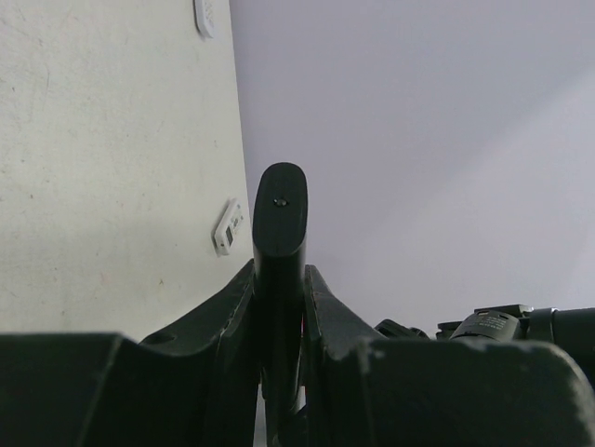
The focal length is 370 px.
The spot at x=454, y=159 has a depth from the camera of 79.8 cm.
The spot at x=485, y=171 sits 78.9 cm from the camera.
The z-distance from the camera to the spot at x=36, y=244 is 25.6 cm.
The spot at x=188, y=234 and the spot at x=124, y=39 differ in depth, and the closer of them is the spot at x=124, y=39.
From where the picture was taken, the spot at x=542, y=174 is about 77.3 cm away.
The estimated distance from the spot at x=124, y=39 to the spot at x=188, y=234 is 24.3 cm.
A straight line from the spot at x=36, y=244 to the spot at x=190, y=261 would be 25.3 cm long.
